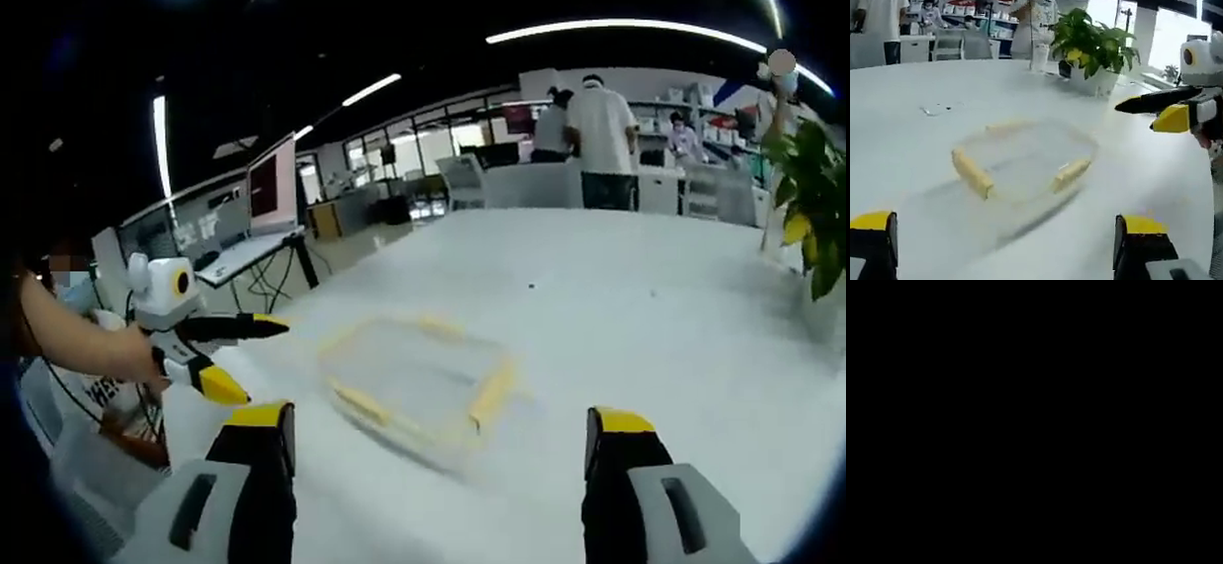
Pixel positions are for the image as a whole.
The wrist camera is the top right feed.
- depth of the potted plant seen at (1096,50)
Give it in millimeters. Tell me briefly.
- From where the picture was taken, the potted plant seen at (1096,50) is about 710mm away.
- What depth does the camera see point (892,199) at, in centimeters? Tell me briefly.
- Point (892,199) is at a depth of 20.1cm.
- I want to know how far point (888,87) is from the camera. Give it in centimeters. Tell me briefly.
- The depth of point (888,87) is 50.6cm.
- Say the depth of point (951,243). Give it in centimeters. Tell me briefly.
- From the lens, point (951,243) is about 18.1cm away.
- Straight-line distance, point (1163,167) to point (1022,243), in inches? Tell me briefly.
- Point (1163,167) and point (1022,243) are 14.1in apart.
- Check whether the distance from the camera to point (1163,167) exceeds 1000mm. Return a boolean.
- false
